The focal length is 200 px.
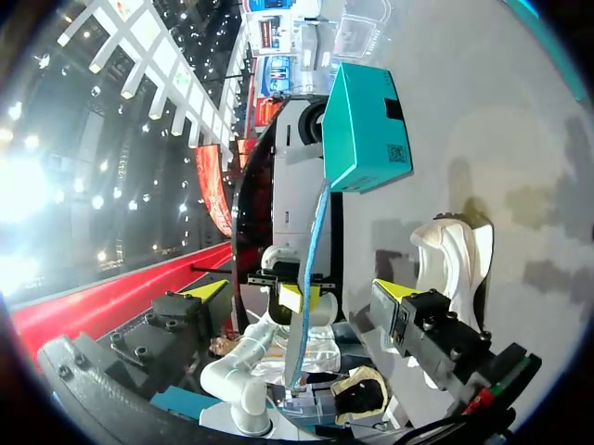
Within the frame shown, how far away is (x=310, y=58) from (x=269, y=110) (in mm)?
2385

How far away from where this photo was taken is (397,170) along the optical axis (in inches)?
15.38

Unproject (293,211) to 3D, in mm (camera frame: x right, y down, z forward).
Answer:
(-104, -24, 2689)

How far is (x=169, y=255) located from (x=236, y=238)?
4361mm

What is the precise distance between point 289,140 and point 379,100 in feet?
8.089

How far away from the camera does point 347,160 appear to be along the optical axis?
74.7 cm

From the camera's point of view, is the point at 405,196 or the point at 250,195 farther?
the point at 250,195

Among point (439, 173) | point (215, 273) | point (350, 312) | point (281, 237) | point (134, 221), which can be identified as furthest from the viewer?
point (215, 273)

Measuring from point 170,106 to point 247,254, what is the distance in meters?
5.823

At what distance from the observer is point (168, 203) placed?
208.04 inches

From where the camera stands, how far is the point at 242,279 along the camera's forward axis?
9.062 ft

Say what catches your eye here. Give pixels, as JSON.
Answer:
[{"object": "dark insole", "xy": [360, 397]}, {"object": "pale lace-up sneaker", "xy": [455, 255]}]

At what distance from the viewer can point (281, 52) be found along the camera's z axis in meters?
5.299

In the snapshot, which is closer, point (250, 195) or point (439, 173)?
point (439, 173)

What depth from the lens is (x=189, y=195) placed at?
6.283m

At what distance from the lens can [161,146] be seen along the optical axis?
475.1 cm

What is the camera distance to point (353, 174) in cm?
45.0

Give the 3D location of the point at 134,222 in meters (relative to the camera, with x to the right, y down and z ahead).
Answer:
(-4.629, 0.237, 4.004)
